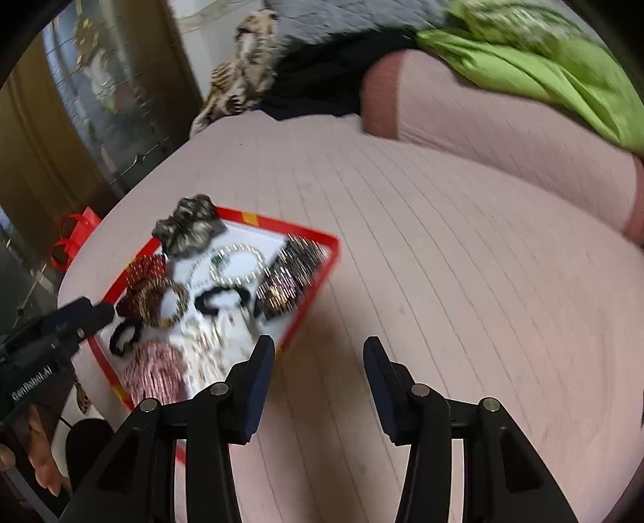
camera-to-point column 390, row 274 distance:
25 cm
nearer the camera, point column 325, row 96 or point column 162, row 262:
Point column 162, row 262
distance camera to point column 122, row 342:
22 cm
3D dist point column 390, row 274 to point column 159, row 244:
33 cm
